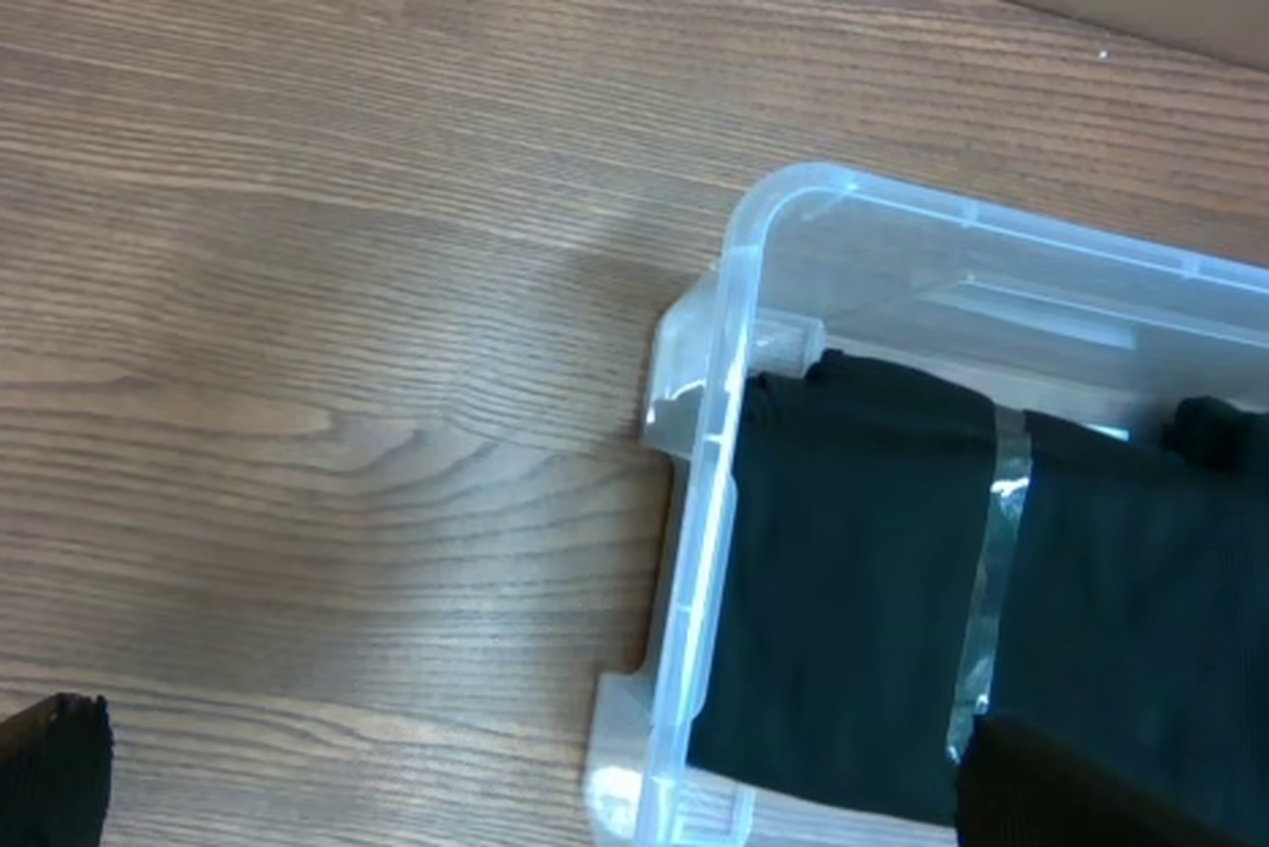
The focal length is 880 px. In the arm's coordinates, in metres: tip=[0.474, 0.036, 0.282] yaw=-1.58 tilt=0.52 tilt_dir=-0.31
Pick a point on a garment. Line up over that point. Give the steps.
Garment: pixel (848, 596)
Where the gripper would land: (416, 537)
Offset right in the picture ≈ 0.152 m
Offset up in the picture ≈ -0.015 m
Picture right, in the arm's axes = (cos(yaw), sin(yaw)) = (cos(-1.58), sin(-1.58)) = (-0.009, -1.000)
Picture up, in the arm's axes = (-sin(yaw), cos(yaw)) = (1.000, -0.009)
Move = offset right · picture right + offset up · picture up = 0.152 · (-0.009, -1.000) + (-0.015) · (1.000, -0.009) = (-0.016, -0.152) m
Target = tip + move = (0.474, 0.036) + (-0.016, -0.152) = (0.458, -0.116) m
Distance to move = √((-0.016)² + (-0.152)²) = 0.153 m
Lined up before the move (within 0.02 m)? 0.153 ≥ 0.02, so no
